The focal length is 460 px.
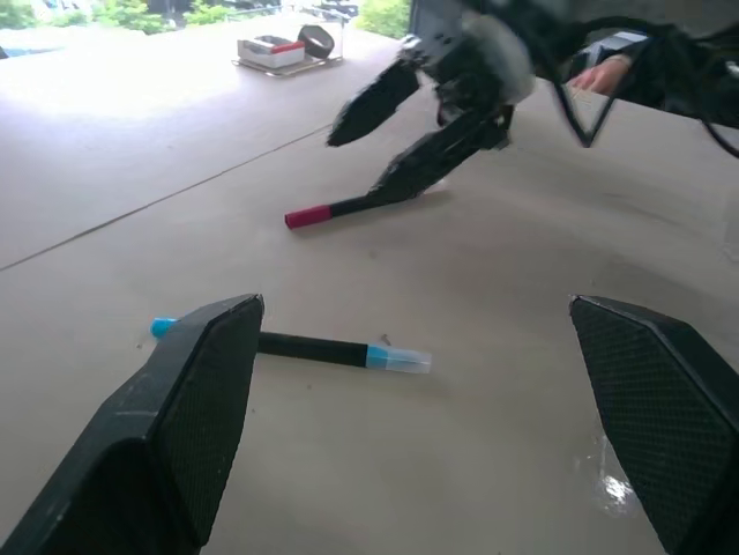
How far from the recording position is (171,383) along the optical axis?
0.208ft

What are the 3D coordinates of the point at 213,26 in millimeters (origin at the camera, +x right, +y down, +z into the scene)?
(-238, -387, 684)

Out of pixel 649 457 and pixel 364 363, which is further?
pixel 364 363

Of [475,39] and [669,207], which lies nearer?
[475,39]

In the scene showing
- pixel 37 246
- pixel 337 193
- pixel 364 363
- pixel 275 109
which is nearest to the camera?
pixel 364 363

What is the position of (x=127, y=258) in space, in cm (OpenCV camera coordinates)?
(-14.7, -1.3, 27.5)

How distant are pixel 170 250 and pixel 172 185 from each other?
0.084 meters

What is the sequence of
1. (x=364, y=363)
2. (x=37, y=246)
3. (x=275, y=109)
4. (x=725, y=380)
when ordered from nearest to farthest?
(x=725, y=380), (x=364, y=363), (x=37, y=246), (x=275, y=109)

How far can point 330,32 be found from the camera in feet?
2.207

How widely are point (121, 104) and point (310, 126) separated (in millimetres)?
191

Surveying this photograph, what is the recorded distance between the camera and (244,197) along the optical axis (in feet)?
1.107

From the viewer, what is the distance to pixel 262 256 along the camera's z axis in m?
0.287

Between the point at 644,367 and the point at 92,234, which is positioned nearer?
the point at 644,367

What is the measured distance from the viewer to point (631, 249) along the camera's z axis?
0.331m

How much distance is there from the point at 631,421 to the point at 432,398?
0.465 ft

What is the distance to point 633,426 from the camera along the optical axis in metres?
0.078

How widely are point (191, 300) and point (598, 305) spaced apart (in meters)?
0.219

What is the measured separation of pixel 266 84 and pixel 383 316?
39.1 centimetres

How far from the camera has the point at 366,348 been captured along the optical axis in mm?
227

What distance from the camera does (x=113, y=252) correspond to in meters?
0.277

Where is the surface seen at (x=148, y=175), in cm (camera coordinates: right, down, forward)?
(-17.2, -8.2, 35.2)

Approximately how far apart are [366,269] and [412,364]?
77 millimetres

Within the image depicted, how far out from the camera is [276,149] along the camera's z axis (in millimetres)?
401
